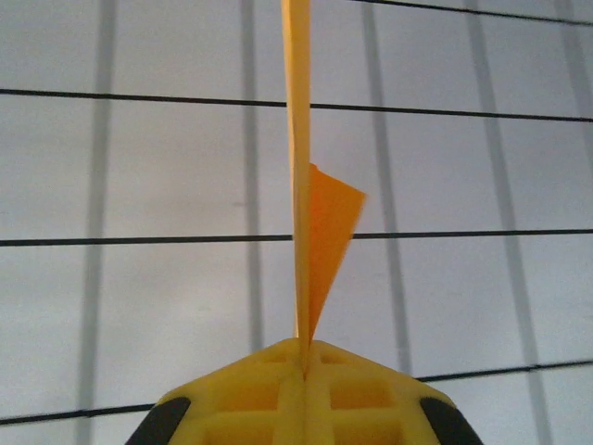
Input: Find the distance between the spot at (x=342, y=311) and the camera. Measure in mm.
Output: Estimated at 249 millimetres.
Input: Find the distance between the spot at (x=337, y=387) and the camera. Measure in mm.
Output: Estimated at 70 millimetres.
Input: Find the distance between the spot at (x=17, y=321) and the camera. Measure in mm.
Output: Estimated at 213 millimetres.
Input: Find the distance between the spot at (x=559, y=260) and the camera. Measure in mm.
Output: Estimated at 287 millimetres.
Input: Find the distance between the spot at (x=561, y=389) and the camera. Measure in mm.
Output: Estimated at 265 millimetres.
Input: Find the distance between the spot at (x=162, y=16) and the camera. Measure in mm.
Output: Estimated at 269 millimetres.
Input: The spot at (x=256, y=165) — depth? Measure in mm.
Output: It's about 259 millimetres away.
